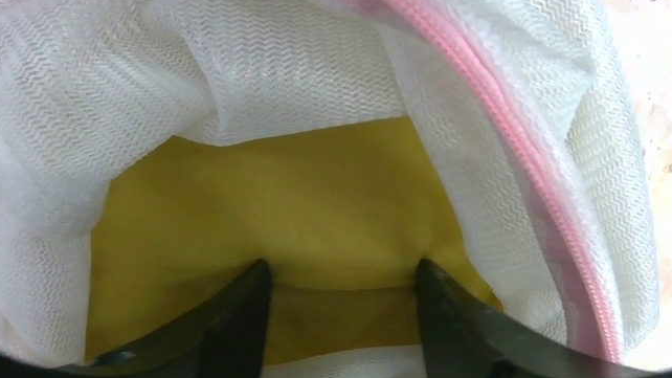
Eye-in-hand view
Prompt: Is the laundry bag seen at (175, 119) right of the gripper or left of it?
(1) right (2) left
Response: 2

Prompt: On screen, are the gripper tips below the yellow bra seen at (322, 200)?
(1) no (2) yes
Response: 2

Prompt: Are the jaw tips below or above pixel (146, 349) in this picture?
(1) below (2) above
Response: 2

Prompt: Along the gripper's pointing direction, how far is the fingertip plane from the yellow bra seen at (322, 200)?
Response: 7 mm

